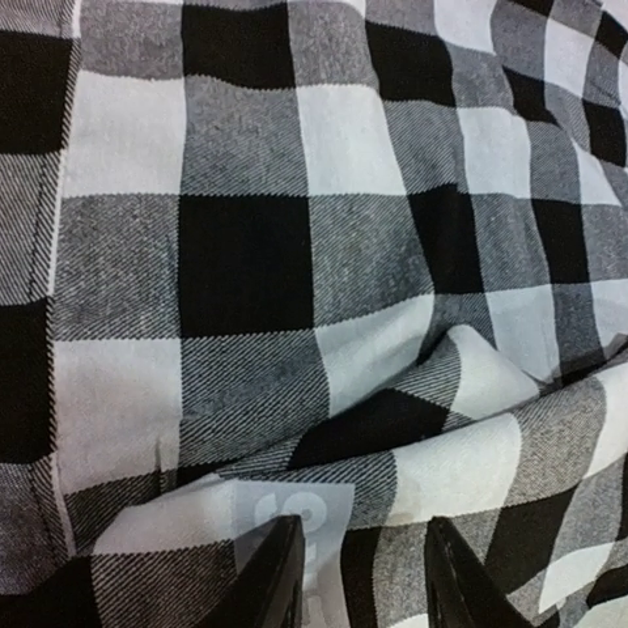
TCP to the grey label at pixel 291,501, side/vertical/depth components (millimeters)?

17 left, 7 up, 5 forward

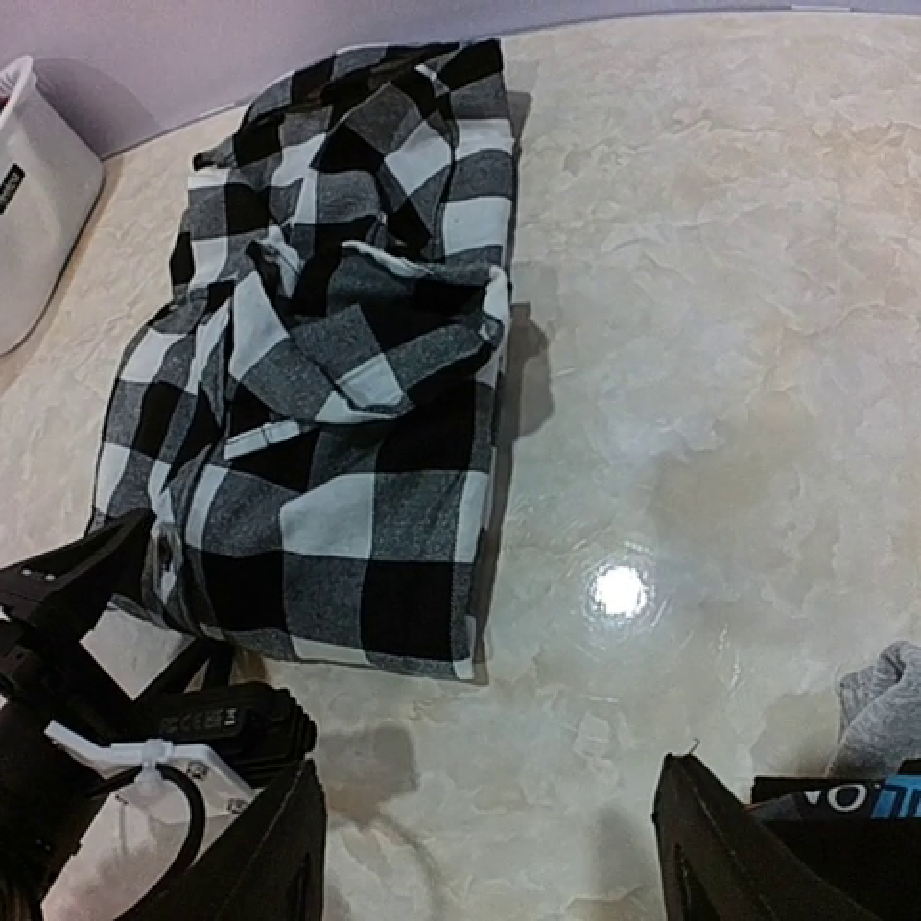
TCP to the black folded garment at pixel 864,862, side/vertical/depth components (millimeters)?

111 right, 81 down, 18 forward

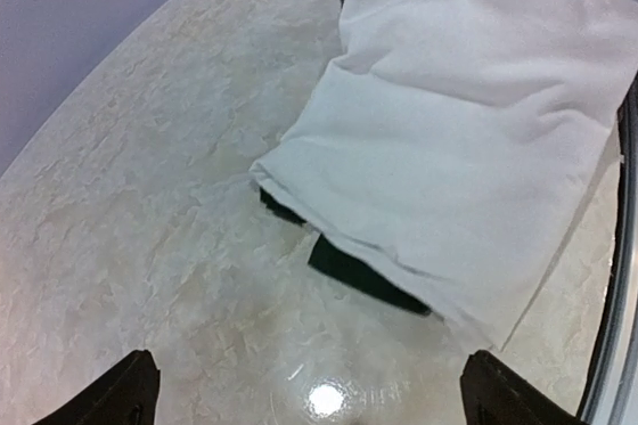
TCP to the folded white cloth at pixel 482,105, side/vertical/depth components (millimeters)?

109 right, 34 up, 162 forward

